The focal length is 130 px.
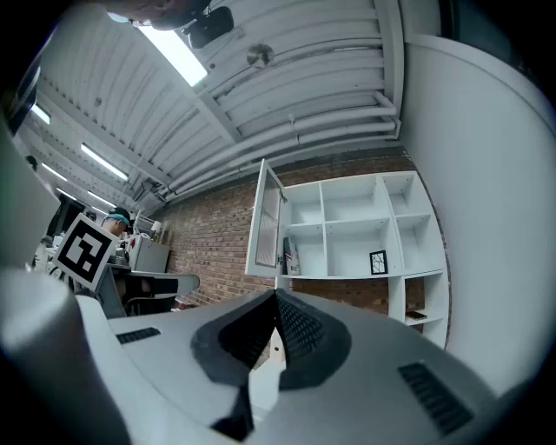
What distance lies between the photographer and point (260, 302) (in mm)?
90

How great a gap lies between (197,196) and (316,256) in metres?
2.14

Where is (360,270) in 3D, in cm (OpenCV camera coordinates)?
(54.7, 31.0, 76.5)

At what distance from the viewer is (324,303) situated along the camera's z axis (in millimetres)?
85

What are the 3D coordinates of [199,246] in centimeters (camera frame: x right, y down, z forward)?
(-102.4, 28.6, 152.8)

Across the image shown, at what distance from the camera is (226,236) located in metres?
1.41

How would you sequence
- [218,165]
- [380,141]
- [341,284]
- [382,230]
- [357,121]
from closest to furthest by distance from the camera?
[382,230], [341,284], [357,121], [380,141], [218,165]

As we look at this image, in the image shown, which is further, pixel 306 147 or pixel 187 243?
pixel 187 243

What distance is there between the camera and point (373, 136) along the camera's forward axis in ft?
3.28

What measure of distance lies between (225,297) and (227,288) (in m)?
0.09

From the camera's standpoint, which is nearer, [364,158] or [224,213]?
[364,158]

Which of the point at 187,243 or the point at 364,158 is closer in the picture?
the point at 364,158

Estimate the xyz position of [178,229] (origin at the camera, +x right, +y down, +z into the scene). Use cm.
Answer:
(-170.9, 9.7, 191.8)

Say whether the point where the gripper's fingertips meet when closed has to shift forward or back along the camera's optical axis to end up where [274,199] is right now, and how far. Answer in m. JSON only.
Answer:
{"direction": "forward", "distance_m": 0.686}

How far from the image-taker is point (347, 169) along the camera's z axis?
1.15 meters

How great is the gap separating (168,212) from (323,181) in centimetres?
314.6

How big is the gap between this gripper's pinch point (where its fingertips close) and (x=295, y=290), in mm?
955

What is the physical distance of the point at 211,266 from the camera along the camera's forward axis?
4.365 feet

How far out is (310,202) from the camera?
1088 millimetres

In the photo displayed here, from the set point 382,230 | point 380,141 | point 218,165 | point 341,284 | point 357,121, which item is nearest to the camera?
point 382,230

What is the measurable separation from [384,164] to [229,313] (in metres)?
1.57

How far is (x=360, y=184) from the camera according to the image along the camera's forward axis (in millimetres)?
822

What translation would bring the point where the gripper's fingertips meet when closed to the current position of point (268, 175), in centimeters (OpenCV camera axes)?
(-5.7, -34.3, 64.0)

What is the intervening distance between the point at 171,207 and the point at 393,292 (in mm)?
3604

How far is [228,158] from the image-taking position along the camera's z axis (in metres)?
1.50

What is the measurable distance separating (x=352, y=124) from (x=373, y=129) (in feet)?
0.73

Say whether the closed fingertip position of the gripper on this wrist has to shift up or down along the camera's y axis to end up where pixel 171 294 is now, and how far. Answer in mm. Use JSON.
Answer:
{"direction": "down", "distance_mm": 39}
